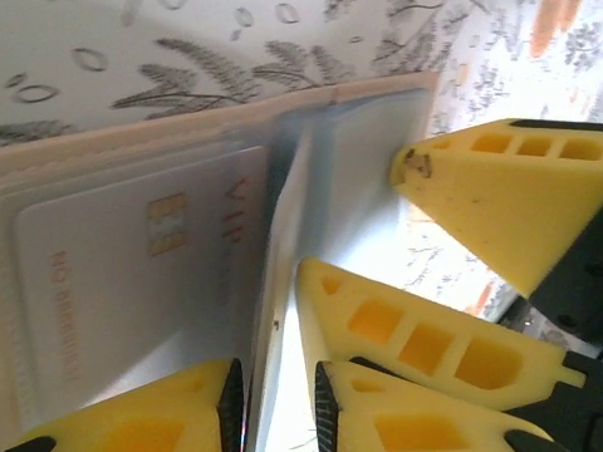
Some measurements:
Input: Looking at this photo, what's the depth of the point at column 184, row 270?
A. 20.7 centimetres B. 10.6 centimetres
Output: B.
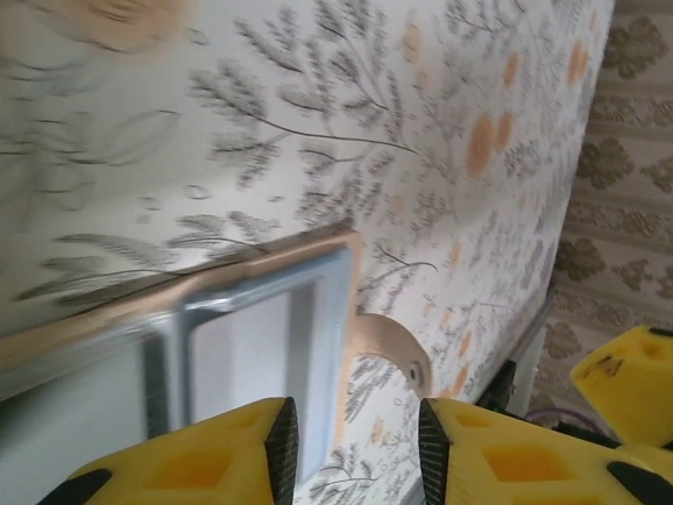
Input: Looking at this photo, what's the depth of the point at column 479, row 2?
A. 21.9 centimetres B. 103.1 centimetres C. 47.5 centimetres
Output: A.
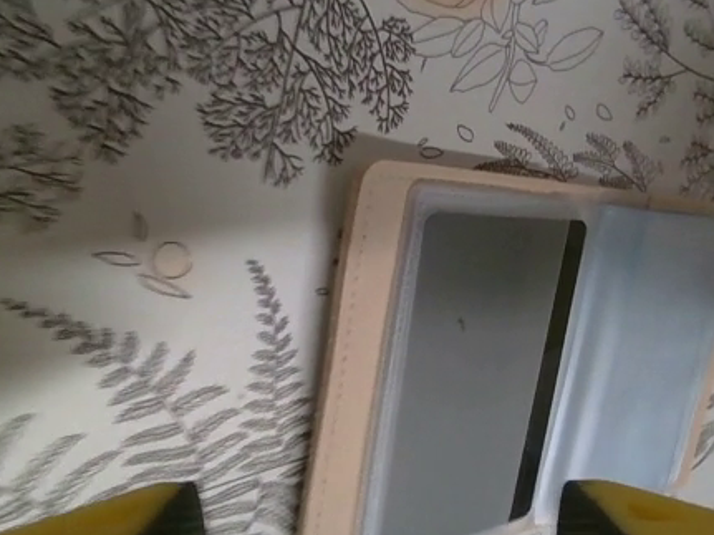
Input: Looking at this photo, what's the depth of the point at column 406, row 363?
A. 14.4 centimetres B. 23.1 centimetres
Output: A.
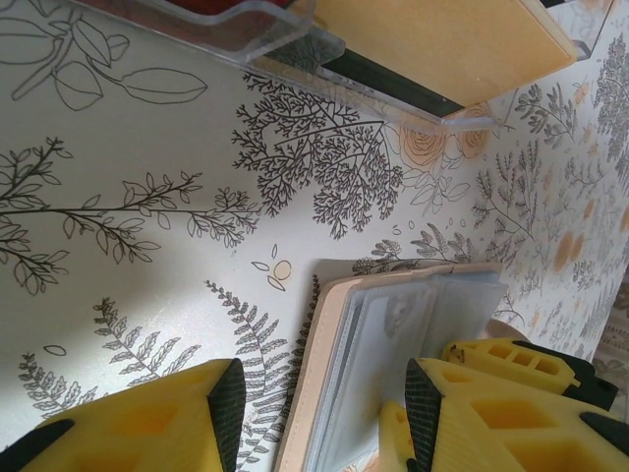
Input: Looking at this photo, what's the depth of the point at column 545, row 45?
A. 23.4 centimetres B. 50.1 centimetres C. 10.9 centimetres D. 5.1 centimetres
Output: C.
